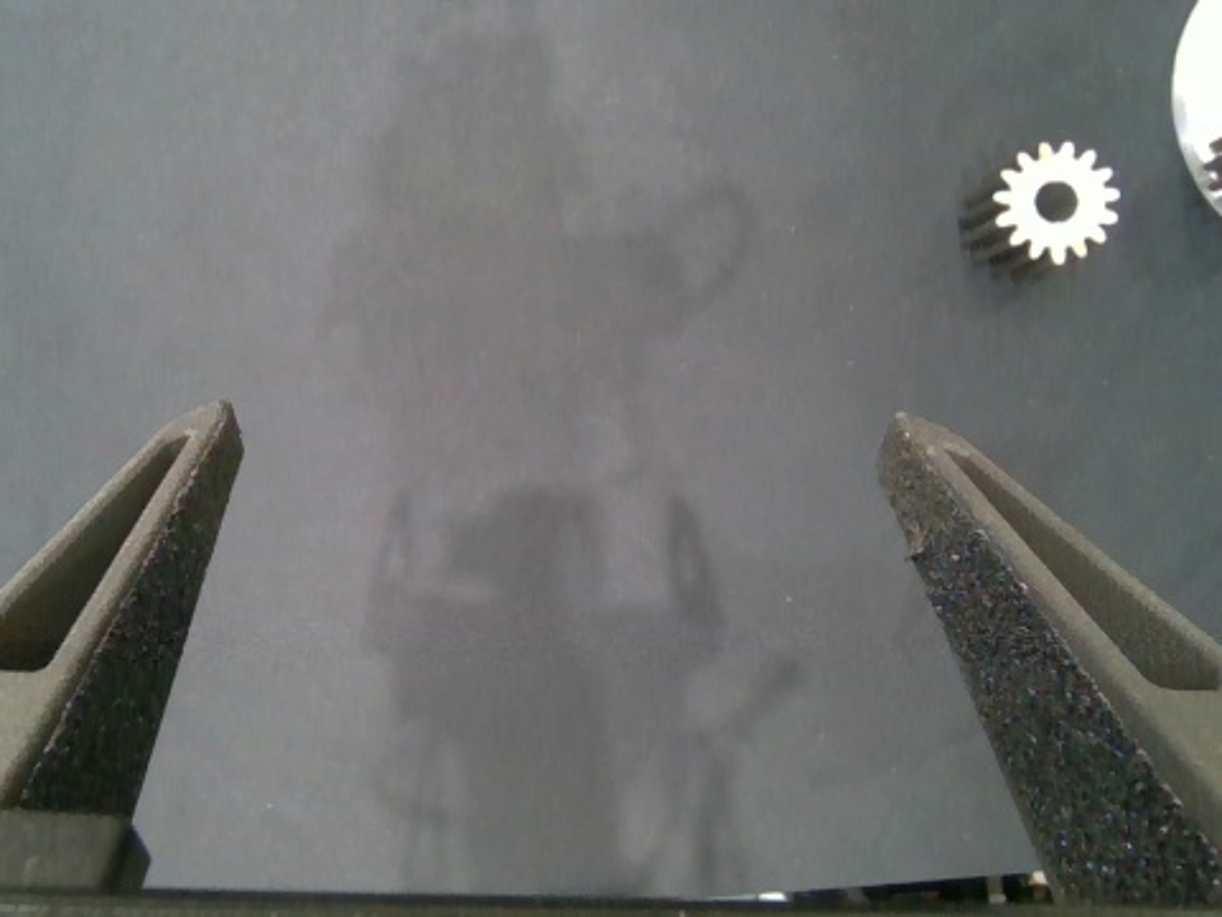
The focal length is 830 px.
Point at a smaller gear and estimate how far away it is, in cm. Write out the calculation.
Location: (1032, 220)
Edges: (1004, 170), (1081, 256)
Apparent span = √((1081 - 1004)² + (256 - 170)²) = 115 px
Physical span ≈ 4.0 cm
Distance from the camera = focal length × physical span / apparent span = 830 × 4.0 / 115 = 28.9 cm
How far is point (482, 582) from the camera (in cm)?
32.3
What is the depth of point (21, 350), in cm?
33.0
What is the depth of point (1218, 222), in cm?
31.1
